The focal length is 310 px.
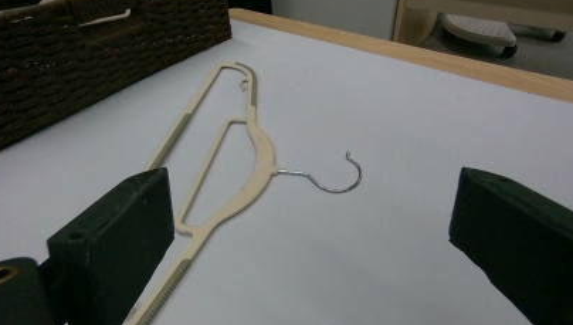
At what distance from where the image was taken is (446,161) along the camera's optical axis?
28.9cm

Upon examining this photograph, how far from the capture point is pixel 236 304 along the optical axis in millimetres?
208

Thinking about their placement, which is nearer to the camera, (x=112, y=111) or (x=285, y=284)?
(x=285, y=284)

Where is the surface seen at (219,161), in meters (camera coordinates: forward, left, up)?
(0.310, 0.068, 0.001)

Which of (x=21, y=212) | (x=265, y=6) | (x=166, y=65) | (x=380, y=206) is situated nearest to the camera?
(x=380, y=206)

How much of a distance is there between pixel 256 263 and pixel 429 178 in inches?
6.64

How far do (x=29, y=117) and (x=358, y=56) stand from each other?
1.400ft

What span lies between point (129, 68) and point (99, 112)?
0.075 meters

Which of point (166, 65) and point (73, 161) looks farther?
point (166, 65)

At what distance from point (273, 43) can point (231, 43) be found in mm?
71

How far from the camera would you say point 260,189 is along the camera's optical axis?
10.83 inches

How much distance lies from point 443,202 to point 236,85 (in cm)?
28.7

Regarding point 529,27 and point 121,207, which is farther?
point 529,27

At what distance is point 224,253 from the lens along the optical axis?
0.236 m

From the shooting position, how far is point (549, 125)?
1.028ft

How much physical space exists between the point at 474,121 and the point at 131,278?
354mm

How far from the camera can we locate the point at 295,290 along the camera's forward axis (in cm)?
21.2

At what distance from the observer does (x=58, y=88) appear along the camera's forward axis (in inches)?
14.20

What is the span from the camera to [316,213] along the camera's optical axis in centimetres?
25.7

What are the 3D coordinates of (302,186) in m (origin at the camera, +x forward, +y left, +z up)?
(0.280, -0.015, -0.022)

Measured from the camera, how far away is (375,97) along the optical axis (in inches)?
14.65

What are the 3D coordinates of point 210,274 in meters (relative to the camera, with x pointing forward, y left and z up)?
(0.224, 0.055, -0.082)

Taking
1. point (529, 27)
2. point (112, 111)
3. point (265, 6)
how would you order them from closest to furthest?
point (112, 111), point (265, 6), point (529, 27)
